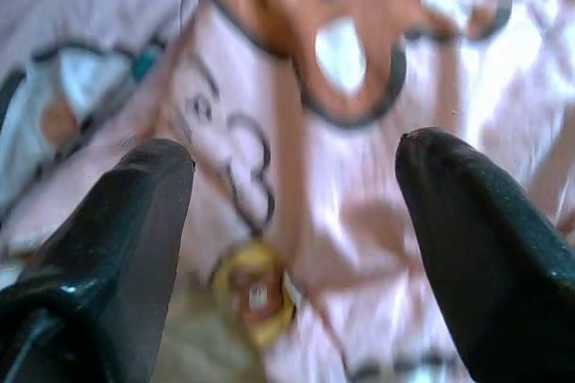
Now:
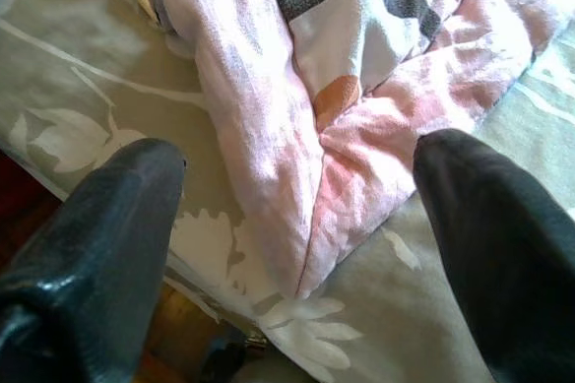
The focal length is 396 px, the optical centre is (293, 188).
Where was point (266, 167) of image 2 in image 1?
out of view
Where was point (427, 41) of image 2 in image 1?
[451, 382]
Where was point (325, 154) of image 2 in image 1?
out of view
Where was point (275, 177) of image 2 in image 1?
out of view
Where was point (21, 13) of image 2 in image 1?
[166, 326]
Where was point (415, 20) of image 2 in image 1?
[441, 369]
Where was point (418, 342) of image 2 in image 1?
out of view
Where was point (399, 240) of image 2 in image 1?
out of view
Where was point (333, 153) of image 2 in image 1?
out of view
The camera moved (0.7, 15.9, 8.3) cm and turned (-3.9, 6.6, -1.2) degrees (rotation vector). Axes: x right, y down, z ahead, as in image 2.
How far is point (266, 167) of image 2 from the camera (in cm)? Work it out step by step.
In image 1: out of view, so can't triangulate
Depth by eye: about 14.4 cm
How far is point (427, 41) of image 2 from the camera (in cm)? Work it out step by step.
In image 1: (451, 382)
Lens distortion: small
Corrected for the turn = (451, 382) rotated by (3.9, -6.6, 1.2) degrees = (393, 346)
Parallax in y = 346 - 41 = 305 px
Pixels from centre = 346 - 188 = 158 px
Depth = (focal length * move down - pixels from centre * move ahead) / parallax = (396 * 15.9 - 158 * 8.3) / 305 = (6296.4 - 1311.4) / 305 = 4985 / 305 = 16.3 cm
